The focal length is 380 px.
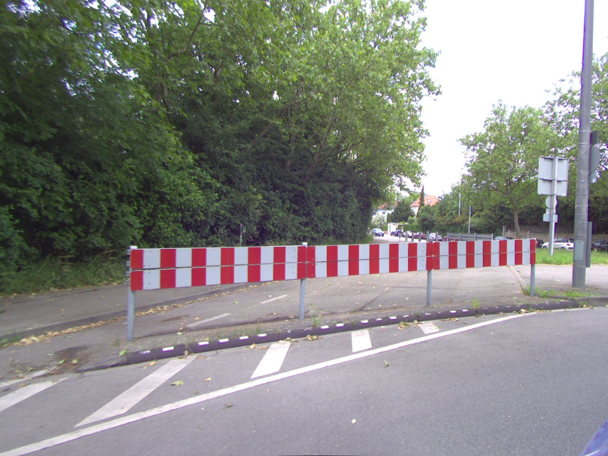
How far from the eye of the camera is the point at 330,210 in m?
20.7

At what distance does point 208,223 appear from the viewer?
12.5 metres

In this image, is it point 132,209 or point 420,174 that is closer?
point 132,209

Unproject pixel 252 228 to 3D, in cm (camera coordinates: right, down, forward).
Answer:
(-195, 1, 1465)

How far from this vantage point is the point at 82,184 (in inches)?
328

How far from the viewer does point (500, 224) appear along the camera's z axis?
2163 inches

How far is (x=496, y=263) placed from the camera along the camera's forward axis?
285 inches

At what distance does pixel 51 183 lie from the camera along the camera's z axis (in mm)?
8097

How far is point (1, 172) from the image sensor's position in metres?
6.89

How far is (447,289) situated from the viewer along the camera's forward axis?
8.94m

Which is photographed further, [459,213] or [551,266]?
[459,213]

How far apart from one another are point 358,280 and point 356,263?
4.57 metres

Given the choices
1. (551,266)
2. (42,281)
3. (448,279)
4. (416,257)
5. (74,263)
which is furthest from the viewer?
(551,266)

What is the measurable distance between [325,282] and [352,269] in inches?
159

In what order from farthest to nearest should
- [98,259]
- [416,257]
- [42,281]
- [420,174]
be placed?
1. [420,174]
2. [98,259]
3. [42,281]
4. [416,257]

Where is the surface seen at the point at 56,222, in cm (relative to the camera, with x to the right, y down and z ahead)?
(-523, -11, 829)

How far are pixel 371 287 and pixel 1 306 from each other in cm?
732

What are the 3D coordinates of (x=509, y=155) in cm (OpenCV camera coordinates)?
(1801, -611, 3213)

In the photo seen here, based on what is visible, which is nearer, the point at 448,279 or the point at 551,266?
the point at 448,279

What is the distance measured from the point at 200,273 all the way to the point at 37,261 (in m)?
5.15

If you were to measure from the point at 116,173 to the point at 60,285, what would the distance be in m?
2.53

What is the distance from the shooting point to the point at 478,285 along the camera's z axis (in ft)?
30.4

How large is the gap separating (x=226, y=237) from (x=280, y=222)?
320cm
